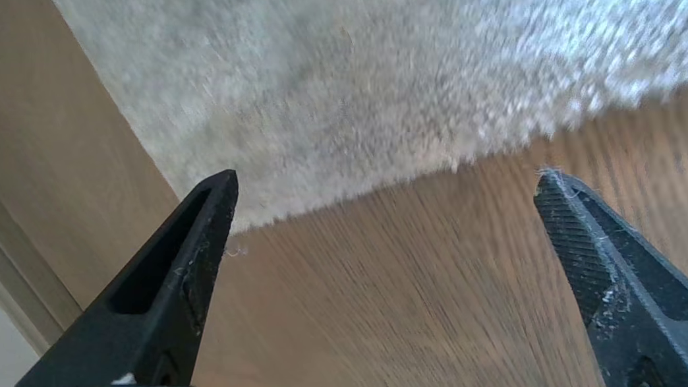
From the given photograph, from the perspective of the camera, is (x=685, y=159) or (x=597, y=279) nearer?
(x=597, y=279)

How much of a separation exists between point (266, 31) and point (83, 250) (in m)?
0.43

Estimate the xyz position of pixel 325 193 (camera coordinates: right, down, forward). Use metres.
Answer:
(-0.011, 0.000, 0.268)

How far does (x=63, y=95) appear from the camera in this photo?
1.232 feet

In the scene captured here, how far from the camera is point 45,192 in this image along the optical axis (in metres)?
0.50

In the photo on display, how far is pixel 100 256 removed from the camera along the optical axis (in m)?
0.51

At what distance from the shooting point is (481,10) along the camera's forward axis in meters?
0.17

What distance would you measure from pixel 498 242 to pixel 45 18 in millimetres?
365

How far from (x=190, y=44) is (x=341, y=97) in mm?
110

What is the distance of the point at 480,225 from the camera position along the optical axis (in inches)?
8.63

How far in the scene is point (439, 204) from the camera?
0.23m

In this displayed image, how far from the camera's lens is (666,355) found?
0.206 ft

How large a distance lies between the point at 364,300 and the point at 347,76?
161 millimetres

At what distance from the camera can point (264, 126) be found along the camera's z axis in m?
0.26

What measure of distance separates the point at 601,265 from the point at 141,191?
389 mm

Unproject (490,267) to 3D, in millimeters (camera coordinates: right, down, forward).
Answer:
(80, 40, 228)

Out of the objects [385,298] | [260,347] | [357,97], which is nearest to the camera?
[357,97]

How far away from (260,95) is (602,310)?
0.708ft

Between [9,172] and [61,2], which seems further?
[9,172]

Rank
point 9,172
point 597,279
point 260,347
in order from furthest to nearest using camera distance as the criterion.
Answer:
point 9,172
point 260,347
point 597,279

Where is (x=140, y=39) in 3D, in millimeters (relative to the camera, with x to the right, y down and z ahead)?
(-136, -102, 286)

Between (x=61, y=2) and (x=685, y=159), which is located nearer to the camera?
(x=685, y=159)

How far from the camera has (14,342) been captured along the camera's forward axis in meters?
0.56
